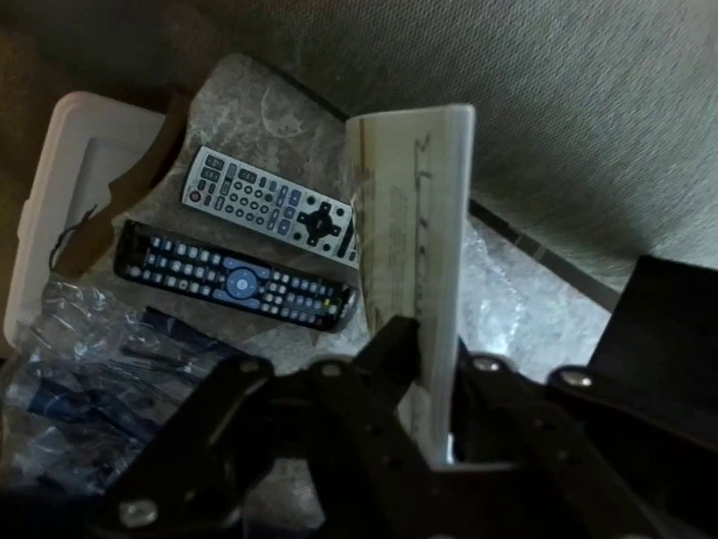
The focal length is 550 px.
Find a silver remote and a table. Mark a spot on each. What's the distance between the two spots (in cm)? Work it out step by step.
Silver remote: pixel (269, 202), depth ≈ 45.6 cm
Table: pixel (251, 97), depth ≈ 45.5 cm
Difference across the image ≈ 8.8 cm
Depth difference = 45.6 − 45.5 = 0.1 cm
Distance = √(difference across the image² + depth difference²) = √(8.8² + 0.1²) = 8.8 cm
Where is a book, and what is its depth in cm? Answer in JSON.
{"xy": [390, 225], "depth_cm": 15.6}
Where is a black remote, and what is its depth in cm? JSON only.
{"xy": [237, 277], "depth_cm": 45.2}
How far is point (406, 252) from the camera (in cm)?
14.8
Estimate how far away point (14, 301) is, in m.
0.837
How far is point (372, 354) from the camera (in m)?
0.136
